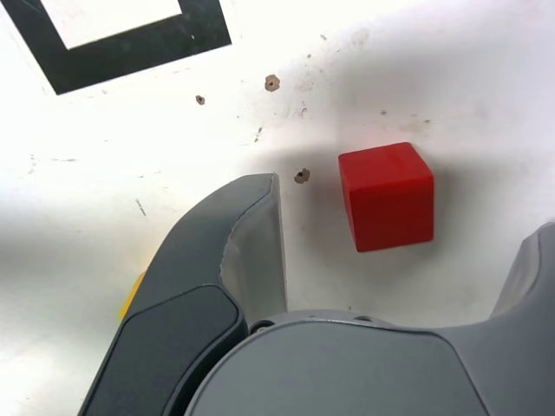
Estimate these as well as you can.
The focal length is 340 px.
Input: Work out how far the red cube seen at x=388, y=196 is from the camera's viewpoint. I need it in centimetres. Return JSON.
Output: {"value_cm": 15.4}
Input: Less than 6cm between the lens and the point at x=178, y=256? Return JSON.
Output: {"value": false}
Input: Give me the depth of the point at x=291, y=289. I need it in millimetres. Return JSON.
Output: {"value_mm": 250}
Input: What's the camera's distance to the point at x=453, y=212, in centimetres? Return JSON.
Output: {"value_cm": 21.0}
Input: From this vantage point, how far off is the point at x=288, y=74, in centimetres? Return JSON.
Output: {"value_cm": 17.0}
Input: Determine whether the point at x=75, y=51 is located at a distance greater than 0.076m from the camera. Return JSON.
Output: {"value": true}
